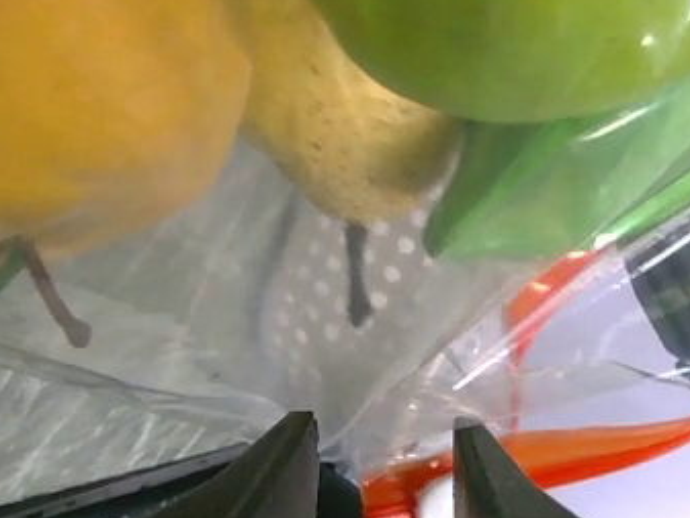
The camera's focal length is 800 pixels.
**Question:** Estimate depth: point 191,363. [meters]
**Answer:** About 0.325 m

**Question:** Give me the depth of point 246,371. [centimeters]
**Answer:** About 37.2 cm

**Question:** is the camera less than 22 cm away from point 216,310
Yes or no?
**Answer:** No

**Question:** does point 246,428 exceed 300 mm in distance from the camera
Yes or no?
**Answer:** Yes

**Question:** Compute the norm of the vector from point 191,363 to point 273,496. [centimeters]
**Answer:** About 22.5 cm

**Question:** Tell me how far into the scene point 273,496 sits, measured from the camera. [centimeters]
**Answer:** About 10.6 cm

